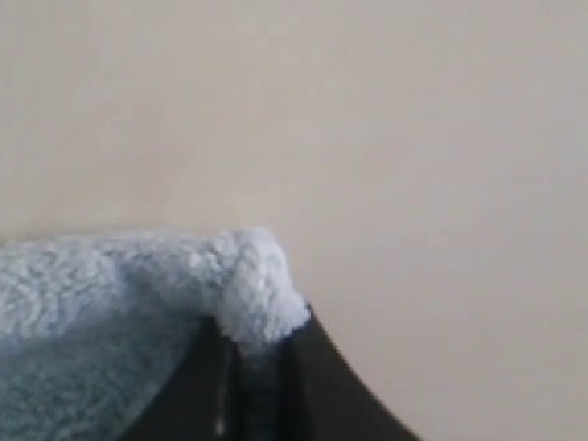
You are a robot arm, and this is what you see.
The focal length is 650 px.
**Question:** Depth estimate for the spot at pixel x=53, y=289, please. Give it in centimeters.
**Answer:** ~11.0 cm

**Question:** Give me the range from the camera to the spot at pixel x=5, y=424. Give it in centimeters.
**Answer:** ~11.4 cm

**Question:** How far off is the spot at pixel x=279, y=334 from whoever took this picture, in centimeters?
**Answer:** ~10.2 cm

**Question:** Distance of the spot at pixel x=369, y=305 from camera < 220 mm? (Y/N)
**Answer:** Y

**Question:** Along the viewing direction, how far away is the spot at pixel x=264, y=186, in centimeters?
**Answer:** ~12.2 cm

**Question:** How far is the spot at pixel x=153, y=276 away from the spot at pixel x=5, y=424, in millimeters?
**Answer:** ~37 mm

